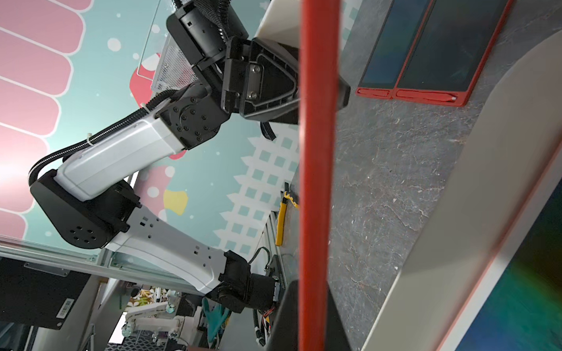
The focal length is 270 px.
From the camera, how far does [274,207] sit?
0.901 m

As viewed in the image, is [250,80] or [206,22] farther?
[206,22]

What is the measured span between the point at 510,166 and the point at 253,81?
0.209 m

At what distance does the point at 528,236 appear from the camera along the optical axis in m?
0.166

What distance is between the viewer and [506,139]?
0.540ft

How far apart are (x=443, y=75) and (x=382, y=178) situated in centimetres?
14.7

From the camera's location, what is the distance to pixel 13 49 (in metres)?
0.700

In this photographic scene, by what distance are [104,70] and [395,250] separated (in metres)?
0.801

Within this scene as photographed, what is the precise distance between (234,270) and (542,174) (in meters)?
0.509

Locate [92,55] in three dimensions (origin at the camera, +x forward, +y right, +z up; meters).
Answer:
(0.719, -0.478, 0.290)

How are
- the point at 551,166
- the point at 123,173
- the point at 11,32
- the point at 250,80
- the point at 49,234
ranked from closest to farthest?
the point at 551,166 → the point at 250,80 → the point at 123,173 → the point at 11,32 → the point at 49,234

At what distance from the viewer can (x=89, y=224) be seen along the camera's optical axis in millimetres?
420

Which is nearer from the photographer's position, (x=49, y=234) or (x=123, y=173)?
(x=123, y=173)

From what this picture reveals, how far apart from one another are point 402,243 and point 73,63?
0.856m

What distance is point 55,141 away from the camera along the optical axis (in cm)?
76.9

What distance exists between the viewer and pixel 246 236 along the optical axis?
0.920 metres

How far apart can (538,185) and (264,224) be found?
31.38 inches

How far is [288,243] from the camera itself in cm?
66.9

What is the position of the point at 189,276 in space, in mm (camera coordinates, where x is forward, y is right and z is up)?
(518, -160, -167)

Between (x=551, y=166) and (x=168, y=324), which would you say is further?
(x=168, y=324)

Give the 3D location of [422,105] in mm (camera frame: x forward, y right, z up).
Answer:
(327, 188, 86)

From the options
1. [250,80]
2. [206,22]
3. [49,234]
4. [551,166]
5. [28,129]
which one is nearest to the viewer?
[551,166]

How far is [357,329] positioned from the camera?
337 millimetres
